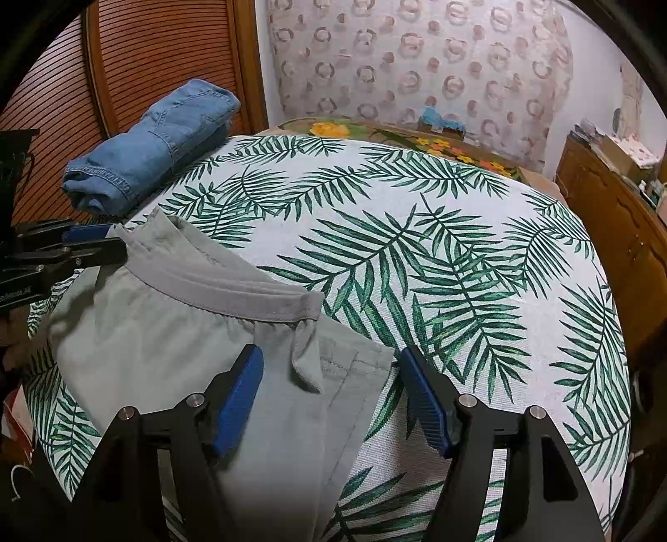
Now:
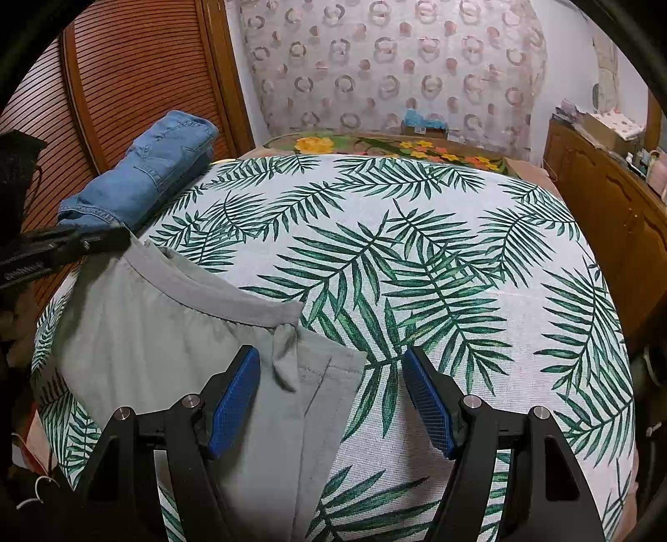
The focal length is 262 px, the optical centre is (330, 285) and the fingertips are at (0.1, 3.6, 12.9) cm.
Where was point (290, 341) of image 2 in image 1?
[312, 337]
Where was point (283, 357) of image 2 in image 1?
[304, 354]
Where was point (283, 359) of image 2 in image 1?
[304, 356]
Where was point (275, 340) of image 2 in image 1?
[296, 337]
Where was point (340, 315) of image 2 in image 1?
[366, 307]
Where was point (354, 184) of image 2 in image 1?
[381, 173]
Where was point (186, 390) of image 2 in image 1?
[191, 390]
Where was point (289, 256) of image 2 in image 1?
[313, 239]
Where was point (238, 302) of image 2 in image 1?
[252, 297]
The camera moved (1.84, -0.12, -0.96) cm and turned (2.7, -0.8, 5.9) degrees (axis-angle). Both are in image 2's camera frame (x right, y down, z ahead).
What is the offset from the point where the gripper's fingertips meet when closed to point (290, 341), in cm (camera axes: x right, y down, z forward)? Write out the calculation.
Same point in image 1: (312, 337)
Lens distortion: small
Corrected for the turn = (312, 337) rotated by (-2.7, 0.8, -5.9) degrees = (322, 351)
Parallax in x = 322 - 290 = 32 px
Pixels from centre = 322 - 330 = -8 px
Depth = (focal length × move right - pixels from centre × move ahead) / parallax = (262 × 1.84 - (-8) × (-0.96)) / 32 = (482.08 - 7.68) / 32 = 474.4 / 32 = 14.8 cm
Right of the camera = (x - centre x) × depth / focal length = (290 - 330) × 14.8 / 262 = -2.3 cm
Down from the camera = (y - centre y) × depth / focal length = (341 - 285) × 14.8 / 262 = 3.2 cm
From the fingertips = (right, down, depth) - fingertips = (-2.3, 3.2, 14.8) - (0.1, 3.6, 12.9) = (-2.4, -0.4, 1.9) cm
Between the fingers? no
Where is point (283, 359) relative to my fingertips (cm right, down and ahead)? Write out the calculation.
Same point in image 1: (304, 356)
Lens distortion: small
Corrected for the turn = (304, 356) rotated by (-2.7, 0.8, -5.9) degrees = (316, 371)
Parallax in x = 316 - 283 = 33 px
Pixels from centre = 316 - 330 = -14 px
Depth = (focal length × move right - pixels from centre × move ahead) / parallax = (262 × 1.84 - (-14) × (-0.96)) / 33 = (482.08 - 13.44) / 33 = 468.64 / 33 = 14.2 cm
Right of the camera ≈ -2.7 cm
Down from the camera ≈ 4.2 cm
From the fingertips = (right, down, depth) - fingertips = (-2.7, 4.2, 14.2) - (0.1, 3.6, 12.9) = (-2.8, 0.6, 1.3) cm
Between the fingers? maybe
